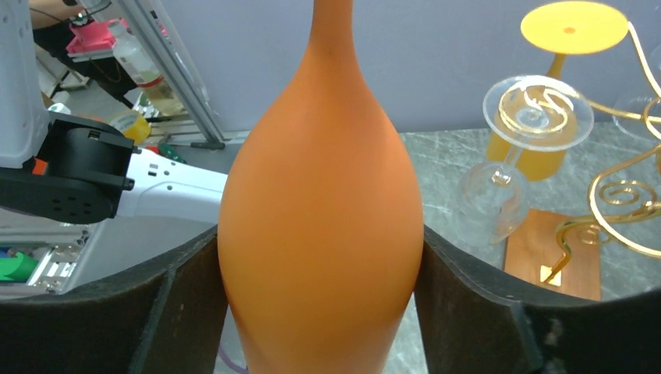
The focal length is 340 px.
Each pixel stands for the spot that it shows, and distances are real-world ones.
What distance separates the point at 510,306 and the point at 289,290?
0.052m

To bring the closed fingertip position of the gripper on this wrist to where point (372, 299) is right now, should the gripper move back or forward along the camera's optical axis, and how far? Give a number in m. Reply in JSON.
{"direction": "back", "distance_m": 0.056}

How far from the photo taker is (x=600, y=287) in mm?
473

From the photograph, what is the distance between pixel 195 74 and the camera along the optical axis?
0.663m

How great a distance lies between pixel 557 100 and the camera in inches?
9.31

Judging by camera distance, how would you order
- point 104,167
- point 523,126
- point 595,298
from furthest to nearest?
point 595,298 → point 104,167 → point 523,126

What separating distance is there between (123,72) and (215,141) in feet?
2.605

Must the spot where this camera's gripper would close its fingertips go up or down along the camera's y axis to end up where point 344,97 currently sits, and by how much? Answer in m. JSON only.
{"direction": "up", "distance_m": 0.040}

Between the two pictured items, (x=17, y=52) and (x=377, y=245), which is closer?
(x=377, y=245)

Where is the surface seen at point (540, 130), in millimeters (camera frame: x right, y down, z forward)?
(137, -37, 225)

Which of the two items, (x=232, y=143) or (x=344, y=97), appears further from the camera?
(x=232, y=143)

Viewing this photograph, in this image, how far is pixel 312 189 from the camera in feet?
0.272

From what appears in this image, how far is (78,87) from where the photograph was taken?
2.450 metres

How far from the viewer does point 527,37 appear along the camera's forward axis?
0.276 meters

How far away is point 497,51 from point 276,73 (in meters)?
0.397

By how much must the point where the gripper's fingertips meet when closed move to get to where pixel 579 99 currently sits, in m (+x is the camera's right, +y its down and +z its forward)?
(0.174, -0.078, 0.082)

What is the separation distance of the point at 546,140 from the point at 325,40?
198 mm

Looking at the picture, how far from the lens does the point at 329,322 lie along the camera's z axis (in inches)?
3.64

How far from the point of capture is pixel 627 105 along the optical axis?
633 mm

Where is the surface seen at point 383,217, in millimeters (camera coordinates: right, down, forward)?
(12, 8, 88)

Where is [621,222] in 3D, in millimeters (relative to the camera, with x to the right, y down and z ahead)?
(280, 36, 329)

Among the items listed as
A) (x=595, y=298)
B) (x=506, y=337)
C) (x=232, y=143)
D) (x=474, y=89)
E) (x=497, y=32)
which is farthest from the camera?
(x=232, y=143)

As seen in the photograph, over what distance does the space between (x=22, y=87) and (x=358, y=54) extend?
47.2cm

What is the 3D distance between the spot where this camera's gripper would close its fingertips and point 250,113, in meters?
0.640

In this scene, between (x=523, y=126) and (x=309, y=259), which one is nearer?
(x=309, y=259)

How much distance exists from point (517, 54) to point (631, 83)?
228 mm

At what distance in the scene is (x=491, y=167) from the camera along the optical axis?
12.42 inches
